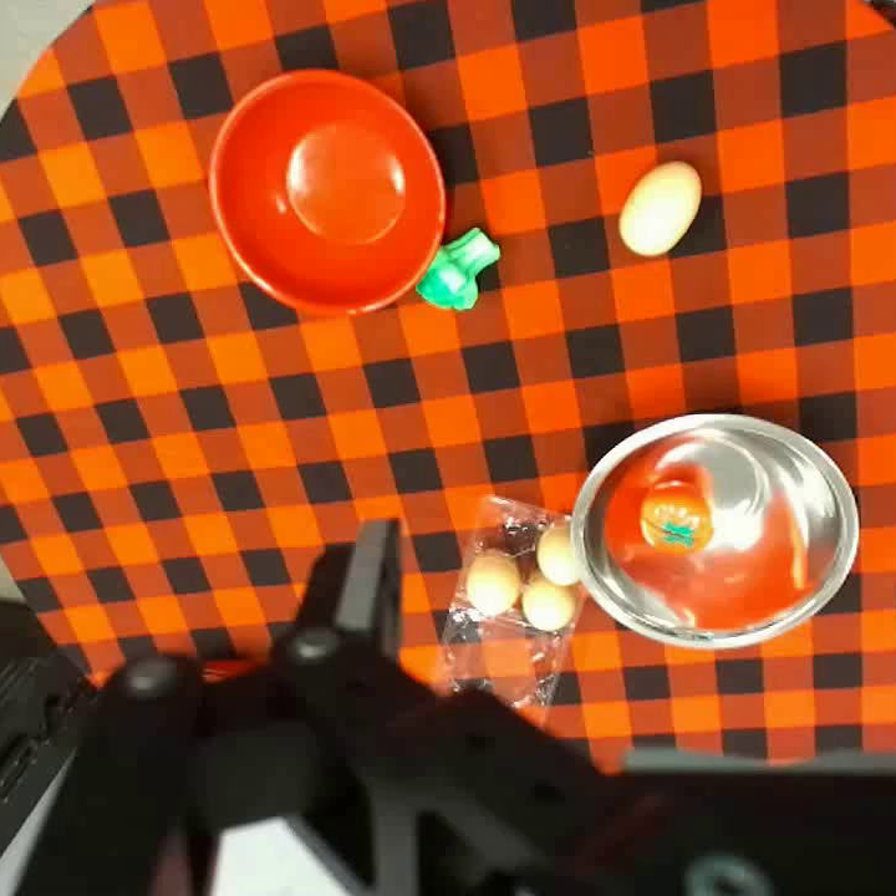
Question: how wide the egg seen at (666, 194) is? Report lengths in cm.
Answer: 4.4cm

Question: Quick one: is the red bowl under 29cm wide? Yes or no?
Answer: yes

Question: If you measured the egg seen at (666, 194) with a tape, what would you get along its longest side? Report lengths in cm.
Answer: 6.3cm

